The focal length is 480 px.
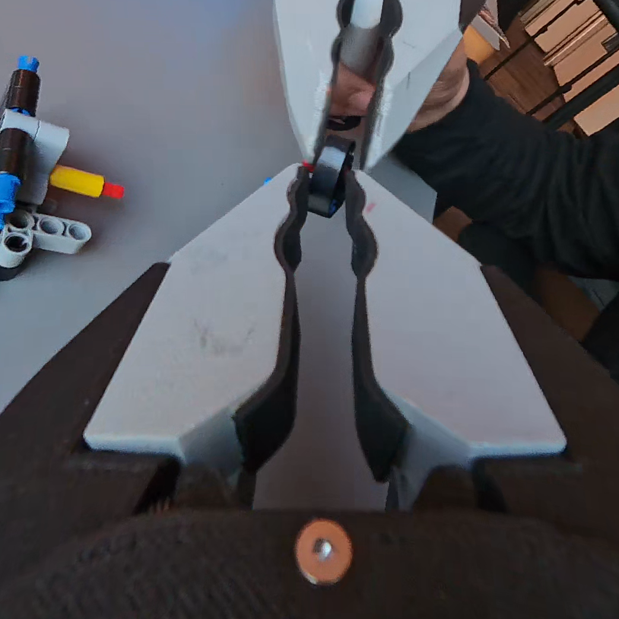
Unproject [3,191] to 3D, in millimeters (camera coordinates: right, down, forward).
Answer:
(-74, -31, 117)

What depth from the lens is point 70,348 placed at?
0.268ft

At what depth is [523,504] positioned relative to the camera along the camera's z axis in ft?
0.204

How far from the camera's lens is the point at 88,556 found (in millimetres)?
57

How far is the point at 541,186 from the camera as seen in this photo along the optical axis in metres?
0.376

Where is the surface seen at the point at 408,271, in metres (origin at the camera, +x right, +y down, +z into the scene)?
(0.020, -0.009, 0.093)

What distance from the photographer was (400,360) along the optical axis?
3.07 inches

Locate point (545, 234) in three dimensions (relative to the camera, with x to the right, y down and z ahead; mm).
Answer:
(211, -71, 409)

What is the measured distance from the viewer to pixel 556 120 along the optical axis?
2.128 feet

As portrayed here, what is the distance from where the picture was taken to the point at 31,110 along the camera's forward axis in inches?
5.13

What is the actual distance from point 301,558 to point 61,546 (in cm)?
2.7

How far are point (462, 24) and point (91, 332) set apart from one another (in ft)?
0.493

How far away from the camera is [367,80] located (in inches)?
8.65

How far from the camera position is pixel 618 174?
35.5cm
